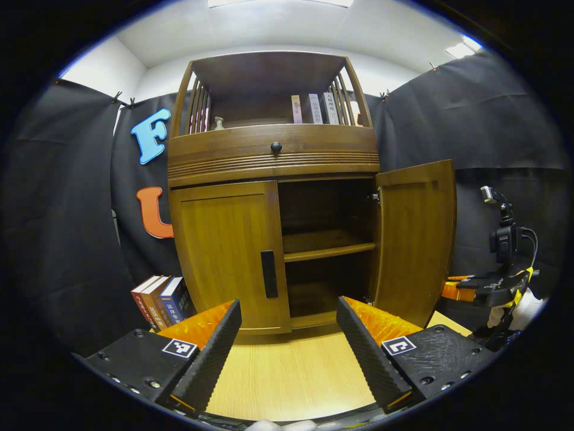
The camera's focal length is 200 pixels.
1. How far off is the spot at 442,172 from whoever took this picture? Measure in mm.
256
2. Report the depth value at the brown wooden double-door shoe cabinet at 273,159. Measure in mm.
430
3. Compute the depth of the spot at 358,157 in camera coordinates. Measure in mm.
451
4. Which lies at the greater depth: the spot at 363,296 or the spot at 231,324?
spot at 363,296
